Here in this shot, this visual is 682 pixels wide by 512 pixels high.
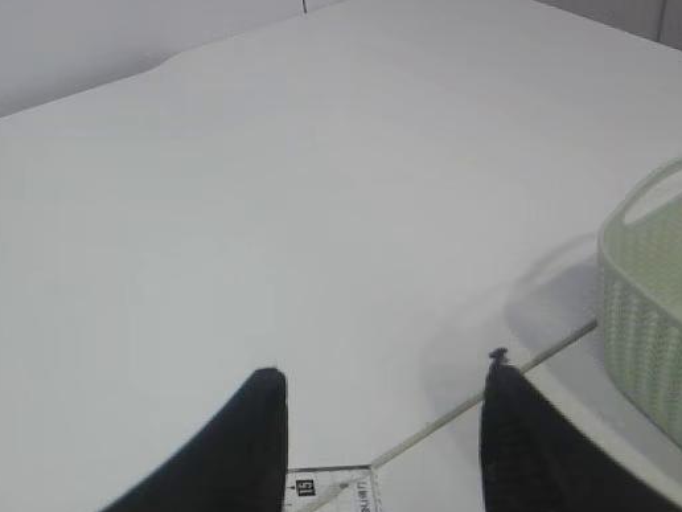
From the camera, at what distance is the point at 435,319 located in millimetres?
408

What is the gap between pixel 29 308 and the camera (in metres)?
0.47

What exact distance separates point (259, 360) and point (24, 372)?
0.15 meters

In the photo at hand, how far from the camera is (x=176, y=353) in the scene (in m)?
0.41

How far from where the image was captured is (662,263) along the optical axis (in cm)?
36.4

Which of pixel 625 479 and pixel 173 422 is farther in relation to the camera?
pixel 173 422

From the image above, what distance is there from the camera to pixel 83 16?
28.07 inches

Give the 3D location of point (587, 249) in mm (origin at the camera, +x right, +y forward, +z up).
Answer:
(169, 439, 5)

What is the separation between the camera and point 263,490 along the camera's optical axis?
0.328ft

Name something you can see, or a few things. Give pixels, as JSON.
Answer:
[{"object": "clear ruler", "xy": [333, 508]}]

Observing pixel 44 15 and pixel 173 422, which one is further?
pixel 44 15

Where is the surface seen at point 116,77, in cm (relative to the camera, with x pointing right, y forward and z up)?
(-25.8, 76.5, 20.7)

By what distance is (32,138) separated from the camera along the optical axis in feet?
2.16

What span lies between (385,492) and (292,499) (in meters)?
0.17

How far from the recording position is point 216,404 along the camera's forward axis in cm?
38.1

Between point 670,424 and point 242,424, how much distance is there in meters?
0.28

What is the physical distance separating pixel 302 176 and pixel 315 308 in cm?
15.8
